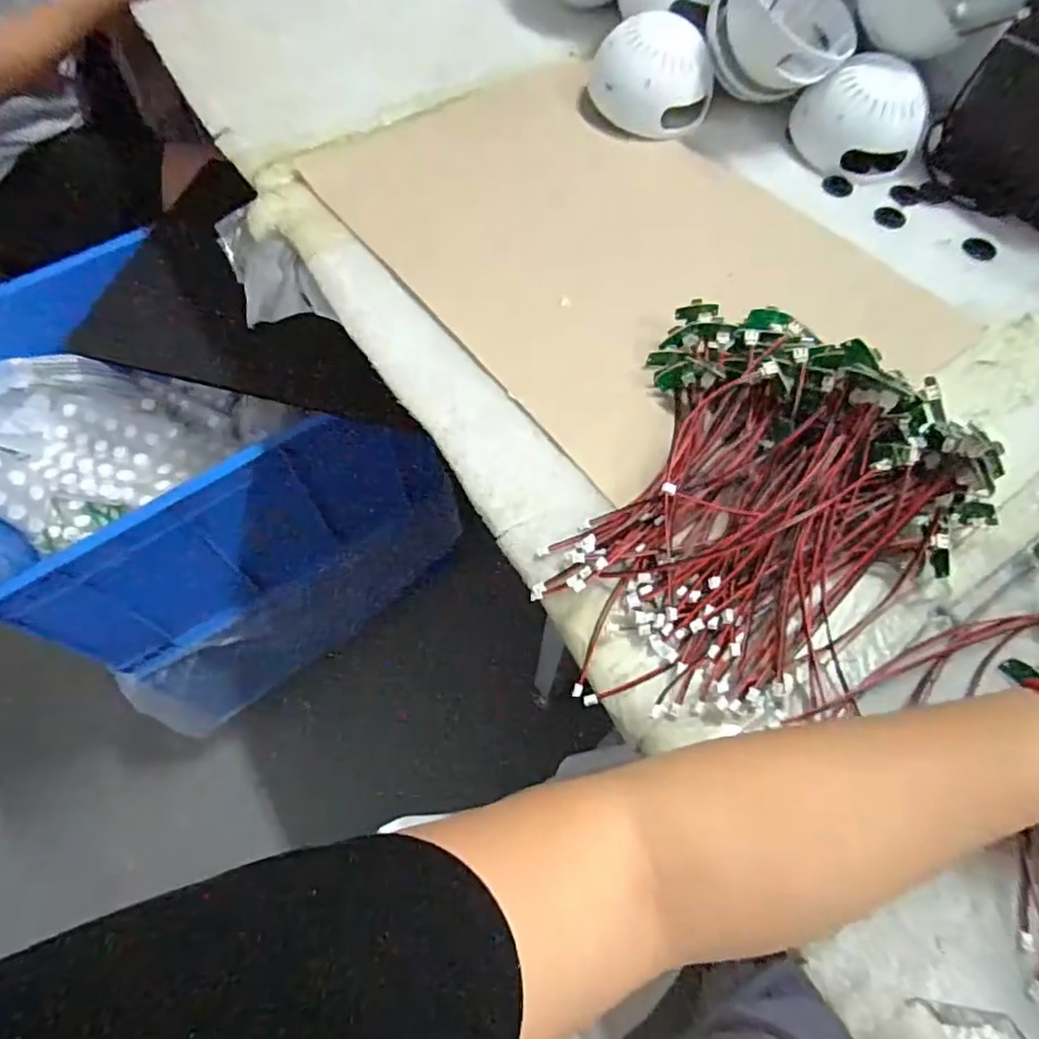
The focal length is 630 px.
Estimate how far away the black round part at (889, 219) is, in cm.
54.8
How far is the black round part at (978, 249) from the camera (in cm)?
52.8
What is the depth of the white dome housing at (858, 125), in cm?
55.9
